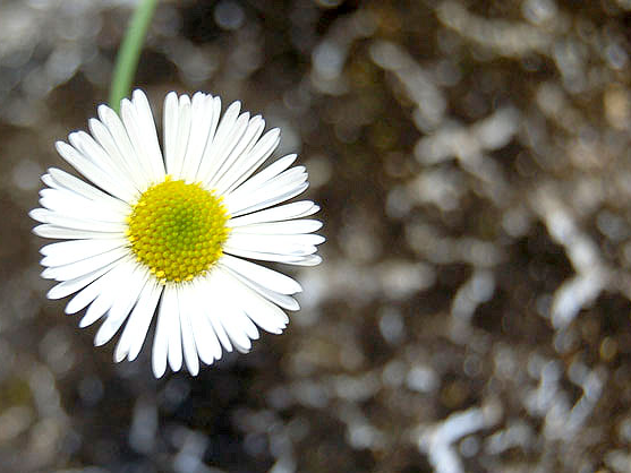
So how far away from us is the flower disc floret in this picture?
7.9 centimeters

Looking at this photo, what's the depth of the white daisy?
7.9 centimeters

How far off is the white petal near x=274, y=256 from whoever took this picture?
7.8 centimeters

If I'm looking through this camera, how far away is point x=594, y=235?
9.8 centimeters

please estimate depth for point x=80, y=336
10.2 centimeters

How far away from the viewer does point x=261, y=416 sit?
9.9 centimeters

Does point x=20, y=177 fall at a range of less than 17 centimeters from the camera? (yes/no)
Yes

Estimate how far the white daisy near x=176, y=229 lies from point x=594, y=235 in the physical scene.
4.2 centimeters

